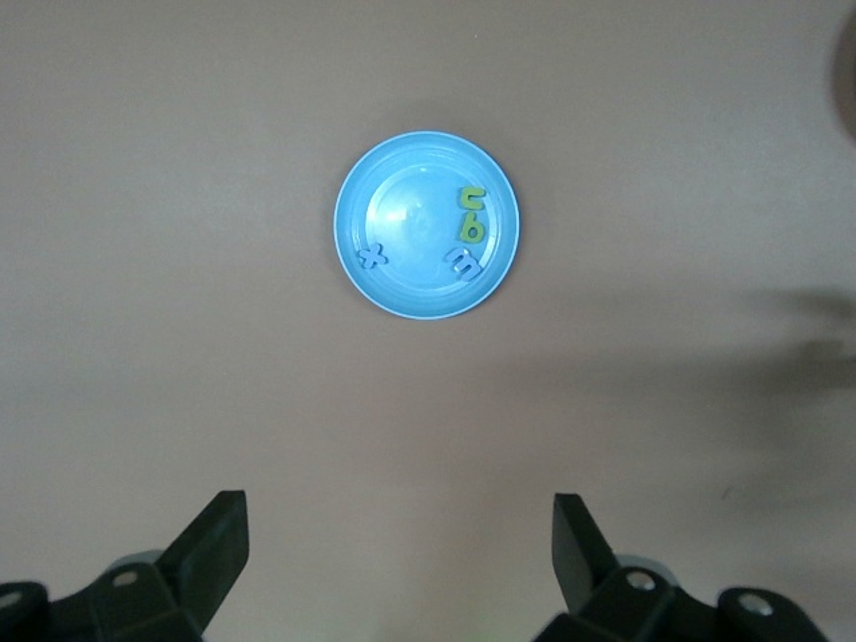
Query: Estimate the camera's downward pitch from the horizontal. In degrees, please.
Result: approximately 80 degrees
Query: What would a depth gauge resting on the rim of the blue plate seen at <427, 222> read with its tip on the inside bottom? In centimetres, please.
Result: approximately 2 cm
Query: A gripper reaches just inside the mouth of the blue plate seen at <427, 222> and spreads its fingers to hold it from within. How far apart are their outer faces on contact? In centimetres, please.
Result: approximately 19 cm
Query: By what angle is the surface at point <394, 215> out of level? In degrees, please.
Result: approximately 2 degrees
